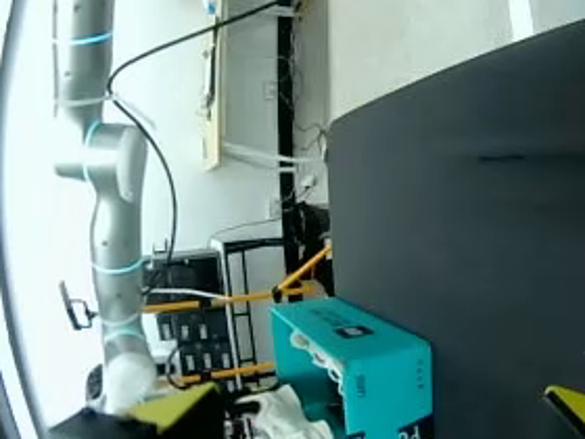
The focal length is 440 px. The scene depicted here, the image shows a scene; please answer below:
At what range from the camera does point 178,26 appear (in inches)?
130.80

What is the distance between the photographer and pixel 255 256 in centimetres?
347.2

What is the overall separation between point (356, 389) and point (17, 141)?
332.2 cm

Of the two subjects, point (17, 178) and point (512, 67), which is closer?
point (512, 67)

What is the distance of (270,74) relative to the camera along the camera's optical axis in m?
3.539

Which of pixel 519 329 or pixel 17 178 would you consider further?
pixel 17 178

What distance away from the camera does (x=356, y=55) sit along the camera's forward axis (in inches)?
97.49

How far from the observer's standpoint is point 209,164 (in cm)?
319.9

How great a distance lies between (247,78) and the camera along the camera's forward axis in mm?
3482

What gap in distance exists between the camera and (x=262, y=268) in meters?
3.483

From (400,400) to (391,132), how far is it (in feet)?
1.451

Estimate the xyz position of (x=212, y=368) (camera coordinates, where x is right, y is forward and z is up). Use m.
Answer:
(-0.602, 2.985, -1.046)

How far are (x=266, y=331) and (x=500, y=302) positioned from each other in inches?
121.84

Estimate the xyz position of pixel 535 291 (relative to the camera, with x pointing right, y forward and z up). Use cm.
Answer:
(27.3, 43.9, -8.1)

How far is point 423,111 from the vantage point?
0.635m

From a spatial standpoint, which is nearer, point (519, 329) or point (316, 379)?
point (519, 329)

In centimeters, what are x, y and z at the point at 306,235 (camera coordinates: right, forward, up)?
(9.3, 302.0, -10.6)

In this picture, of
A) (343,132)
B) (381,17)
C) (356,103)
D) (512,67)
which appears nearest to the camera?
(512,67)

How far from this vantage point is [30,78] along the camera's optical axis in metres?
2.902

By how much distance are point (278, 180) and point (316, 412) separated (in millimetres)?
2699

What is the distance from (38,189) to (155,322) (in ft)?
4.462

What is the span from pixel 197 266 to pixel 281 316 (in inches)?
86.62

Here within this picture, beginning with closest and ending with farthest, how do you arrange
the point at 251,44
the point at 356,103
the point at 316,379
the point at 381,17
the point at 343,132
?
the point at 343,132 < the point at 316,379 < the point at 381,17 < the point at 356,103 < the point at 251,44
